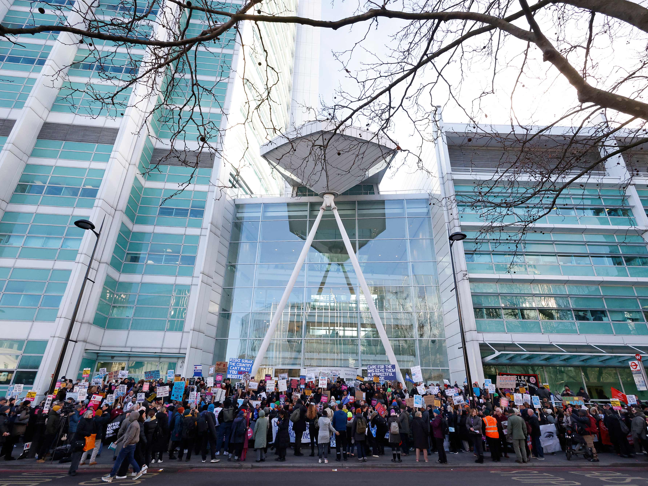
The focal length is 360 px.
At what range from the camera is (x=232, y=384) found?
21543 millimetres

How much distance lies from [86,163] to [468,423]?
28650 millimetres

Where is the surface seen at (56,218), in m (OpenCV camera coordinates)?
(-17.83, -1.66, 24.61)

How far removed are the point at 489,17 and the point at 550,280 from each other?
989 inches

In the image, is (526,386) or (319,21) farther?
(526,386)

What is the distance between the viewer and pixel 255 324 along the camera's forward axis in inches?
1045

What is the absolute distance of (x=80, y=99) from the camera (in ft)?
92.4

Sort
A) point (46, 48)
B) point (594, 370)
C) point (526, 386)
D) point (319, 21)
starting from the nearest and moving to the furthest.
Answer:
1. point (319, 21)
2. point (526, 386)
3. point (594, 370)
4. point (46, 48)

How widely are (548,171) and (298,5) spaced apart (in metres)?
89.8

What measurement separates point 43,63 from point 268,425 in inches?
1261

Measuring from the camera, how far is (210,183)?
20951 mm

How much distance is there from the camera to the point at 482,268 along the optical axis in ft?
82.4

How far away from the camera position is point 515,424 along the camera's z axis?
431 inches

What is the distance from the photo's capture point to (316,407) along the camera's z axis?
12581 mm

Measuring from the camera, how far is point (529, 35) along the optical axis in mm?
4040

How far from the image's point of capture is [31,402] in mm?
14865

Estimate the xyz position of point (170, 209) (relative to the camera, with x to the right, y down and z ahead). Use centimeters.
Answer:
(-1214, -264, 2900)

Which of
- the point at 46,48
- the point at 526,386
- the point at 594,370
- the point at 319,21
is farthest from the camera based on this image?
the point at 46,48

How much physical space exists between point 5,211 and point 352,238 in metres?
23.7

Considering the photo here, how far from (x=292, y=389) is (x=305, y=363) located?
6969 millimetres

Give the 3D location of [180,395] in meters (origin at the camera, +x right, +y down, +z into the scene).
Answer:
(-5.88, 6.30, 15.10)

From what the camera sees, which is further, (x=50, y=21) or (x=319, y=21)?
(x=50, y=21)

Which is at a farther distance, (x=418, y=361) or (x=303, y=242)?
(x=303, y=242)
